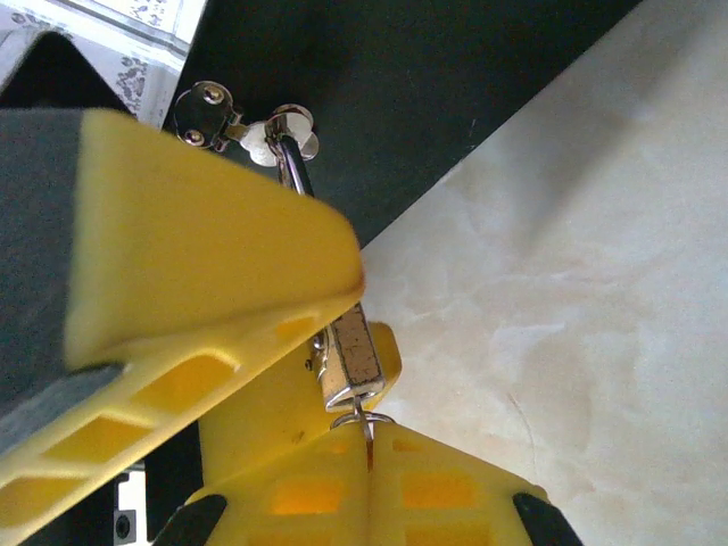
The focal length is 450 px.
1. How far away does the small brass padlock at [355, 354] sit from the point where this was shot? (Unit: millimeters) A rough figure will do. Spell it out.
Ninety-five millimetres
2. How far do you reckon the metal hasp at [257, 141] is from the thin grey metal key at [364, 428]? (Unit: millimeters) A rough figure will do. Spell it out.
Eighty-three millimetres
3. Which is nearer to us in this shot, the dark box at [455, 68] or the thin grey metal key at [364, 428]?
The thin grey metal key
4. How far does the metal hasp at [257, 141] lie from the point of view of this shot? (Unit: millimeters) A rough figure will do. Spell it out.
One hundred twenty-five millimetres
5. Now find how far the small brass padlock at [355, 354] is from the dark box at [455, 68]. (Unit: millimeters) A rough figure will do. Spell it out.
Seventy-four millimetres
